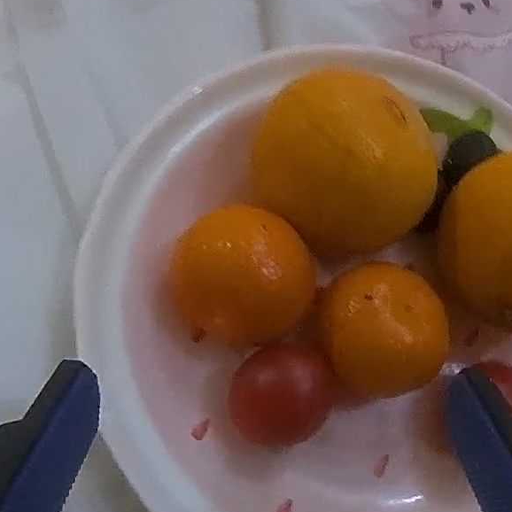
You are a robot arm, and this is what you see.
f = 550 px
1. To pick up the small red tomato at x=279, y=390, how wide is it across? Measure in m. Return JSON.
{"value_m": 0.031}
